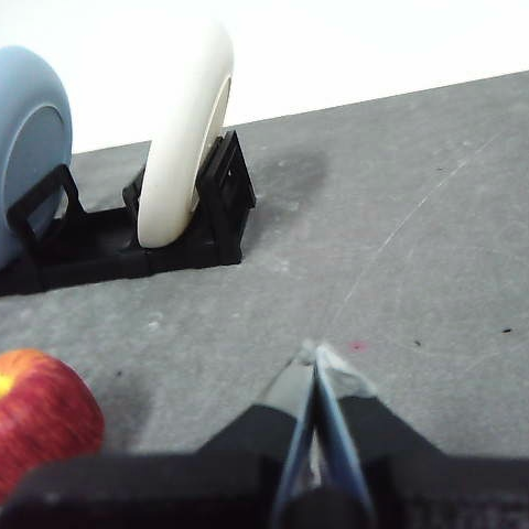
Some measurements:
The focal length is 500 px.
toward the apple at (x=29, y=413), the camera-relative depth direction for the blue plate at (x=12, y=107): closer
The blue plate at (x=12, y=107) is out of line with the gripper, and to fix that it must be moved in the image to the right.
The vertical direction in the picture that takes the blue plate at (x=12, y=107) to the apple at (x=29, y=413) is down.
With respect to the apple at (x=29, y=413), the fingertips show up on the right side of the frame.
